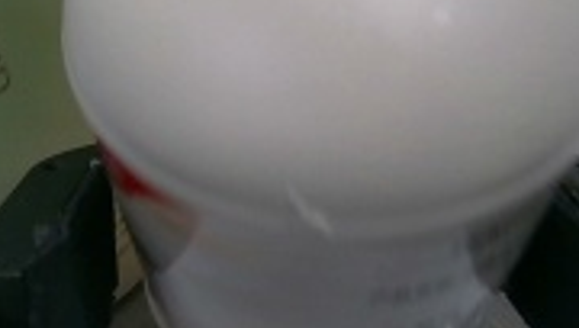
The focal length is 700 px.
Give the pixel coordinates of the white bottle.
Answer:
(342, 30)

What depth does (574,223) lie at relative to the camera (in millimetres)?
85

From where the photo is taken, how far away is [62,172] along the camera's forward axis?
9.0 centimetres

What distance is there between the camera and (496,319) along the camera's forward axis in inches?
9.08

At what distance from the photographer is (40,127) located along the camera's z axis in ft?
0.492

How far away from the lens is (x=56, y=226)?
0.252ft

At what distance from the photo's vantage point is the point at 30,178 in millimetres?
88

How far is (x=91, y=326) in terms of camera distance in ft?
0.280
